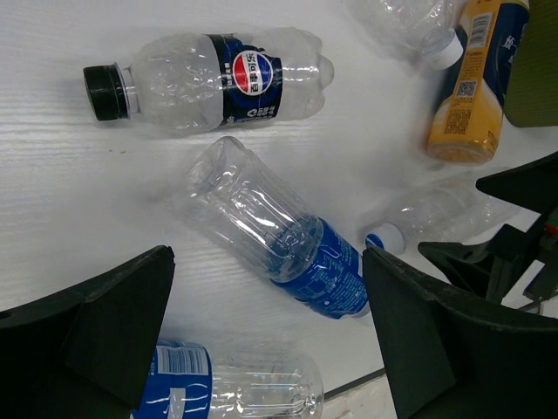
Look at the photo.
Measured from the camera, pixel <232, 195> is 27.0 centimetres away.
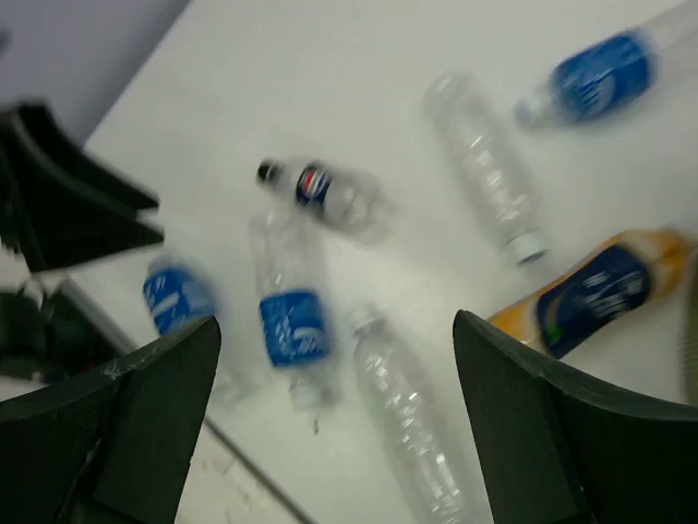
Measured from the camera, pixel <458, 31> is 52.7 centimetres away.
